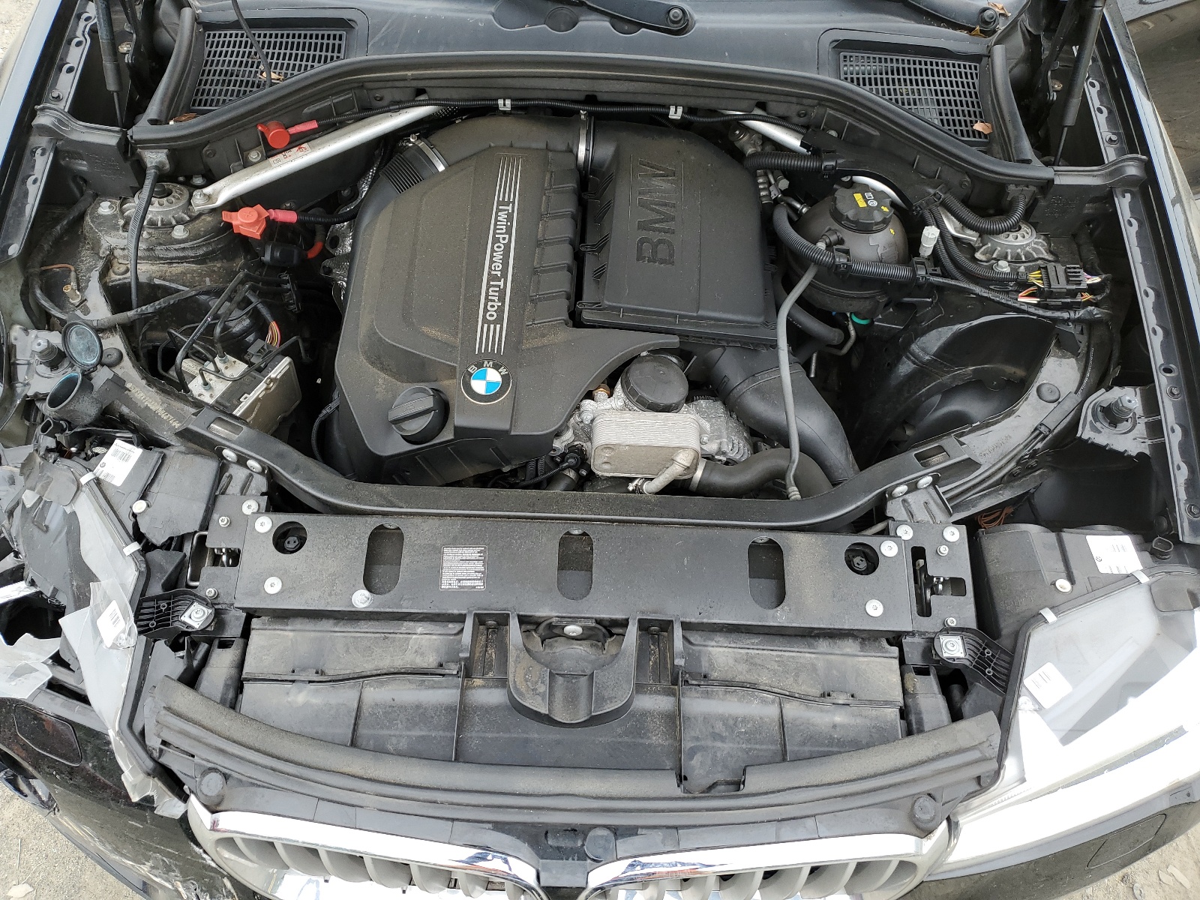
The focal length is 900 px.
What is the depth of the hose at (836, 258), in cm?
122.5
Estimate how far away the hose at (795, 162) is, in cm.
132.0
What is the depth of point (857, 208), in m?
1.210
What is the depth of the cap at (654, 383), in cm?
118.5
